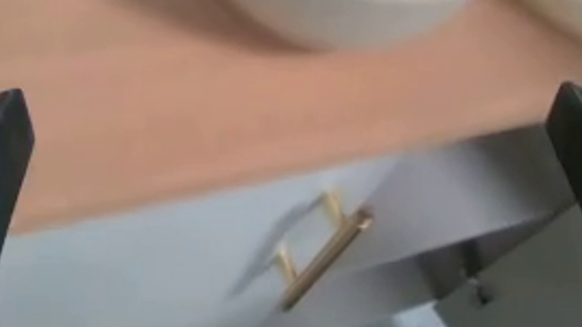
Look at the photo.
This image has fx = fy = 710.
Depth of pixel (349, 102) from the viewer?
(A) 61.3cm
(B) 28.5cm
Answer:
B
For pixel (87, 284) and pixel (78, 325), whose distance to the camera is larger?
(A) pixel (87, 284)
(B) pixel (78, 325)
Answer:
B
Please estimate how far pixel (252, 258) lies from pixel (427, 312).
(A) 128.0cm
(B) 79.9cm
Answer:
B
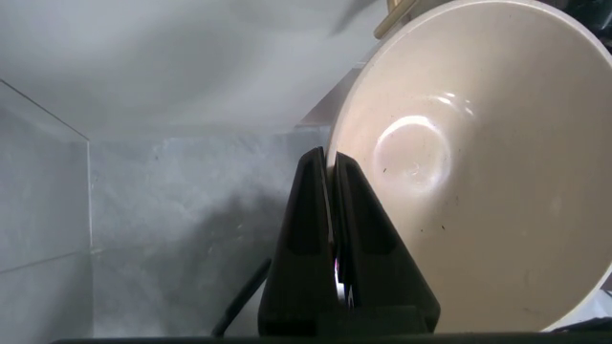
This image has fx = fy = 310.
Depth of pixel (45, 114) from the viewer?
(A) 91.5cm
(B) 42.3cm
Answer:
B
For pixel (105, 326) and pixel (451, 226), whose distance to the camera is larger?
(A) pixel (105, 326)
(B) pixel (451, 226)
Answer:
A
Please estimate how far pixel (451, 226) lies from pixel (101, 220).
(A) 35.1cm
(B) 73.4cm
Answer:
B
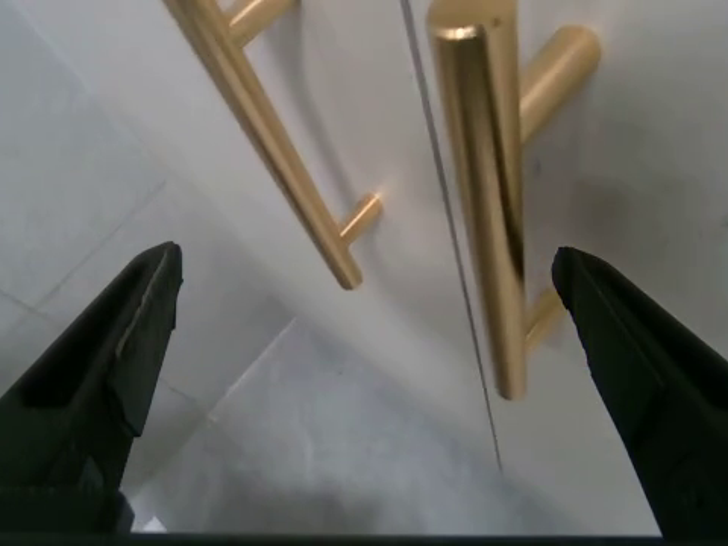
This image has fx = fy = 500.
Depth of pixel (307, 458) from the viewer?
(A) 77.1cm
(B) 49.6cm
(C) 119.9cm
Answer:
A
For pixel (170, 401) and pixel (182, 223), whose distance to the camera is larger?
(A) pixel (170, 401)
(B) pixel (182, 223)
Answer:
A
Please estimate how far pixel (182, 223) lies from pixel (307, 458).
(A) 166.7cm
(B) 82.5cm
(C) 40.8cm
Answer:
C
